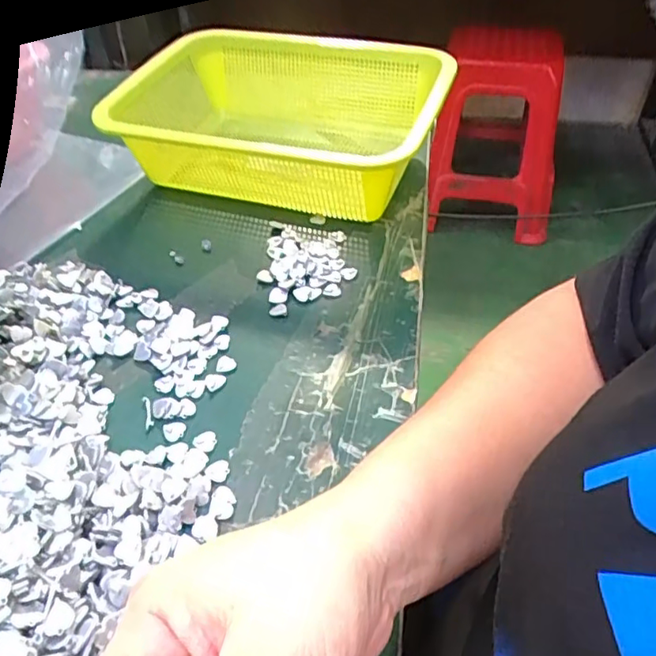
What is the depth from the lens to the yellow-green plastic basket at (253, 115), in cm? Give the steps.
Edge pixels: (99, 101), (425, 140)
Actual size parallel to the image plane: about 28.4 cm
Size in pixels = sqrt((425 - 99)^2 + (140 - 101)^2) = 328 px
Focal length: about 580 px
Distance from the camera = focal length * actual size / size in pixels = 580 * 28.4 / 328 = 50.2 cm
